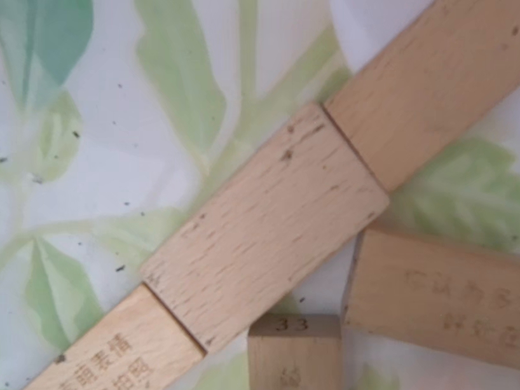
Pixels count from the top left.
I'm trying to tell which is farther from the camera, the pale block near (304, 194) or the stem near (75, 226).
The stem, by depth.
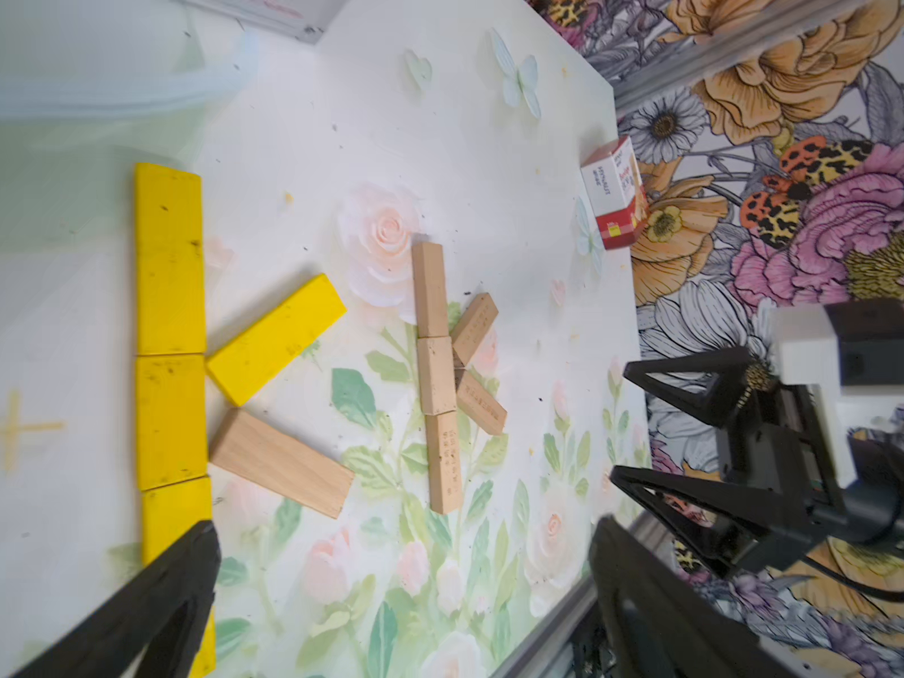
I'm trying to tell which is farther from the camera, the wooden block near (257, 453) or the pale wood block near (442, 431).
The pale wood block, by depth.
